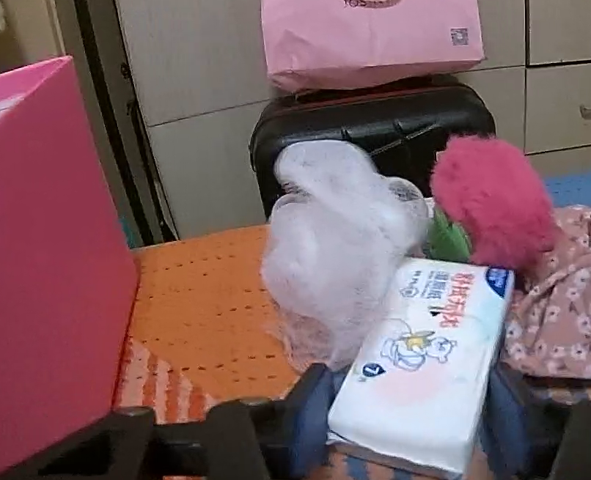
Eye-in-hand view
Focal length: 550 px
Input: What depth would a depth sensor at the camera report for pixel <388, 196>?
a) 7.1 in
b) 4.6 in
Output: a) 7.1 in
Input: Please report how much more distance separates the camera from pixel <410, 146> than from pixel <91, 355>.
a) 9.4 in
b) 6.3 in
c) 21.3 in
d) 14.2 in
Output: c) 21.3 in
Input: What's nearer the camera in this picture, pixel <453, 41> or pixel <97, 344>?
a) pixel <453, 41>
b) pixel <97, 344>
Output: b) pixel <97, 344>
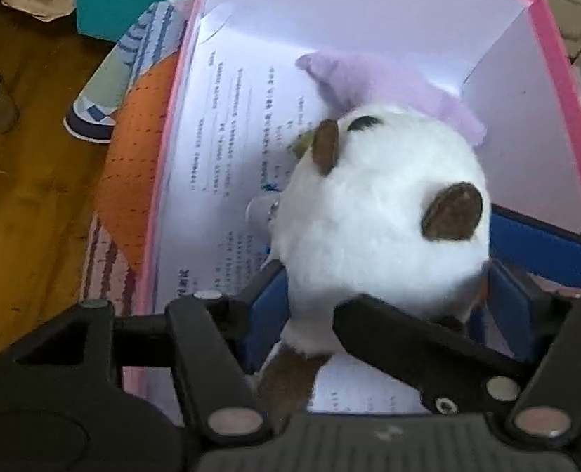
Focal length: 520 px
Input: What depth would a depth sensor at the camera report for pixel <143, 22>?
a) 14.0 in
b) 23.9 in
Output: a) 14.0 in
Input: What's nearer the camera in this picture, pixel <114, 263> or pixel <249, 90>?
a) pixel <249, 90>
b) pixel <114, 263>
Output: b) pixel <114, 263>
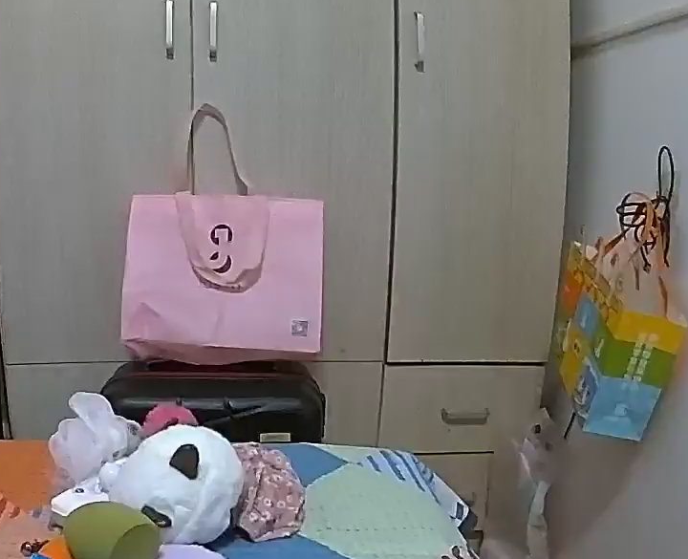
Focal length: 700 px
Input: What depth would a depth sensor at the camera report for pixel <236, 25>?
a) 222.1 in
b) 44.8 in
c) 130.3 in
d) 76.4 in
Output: b) 44.8 in
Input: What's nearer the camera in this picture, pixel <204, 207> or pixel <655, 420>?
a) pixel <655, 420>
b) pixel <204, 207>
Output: a) pixel <655, 420>
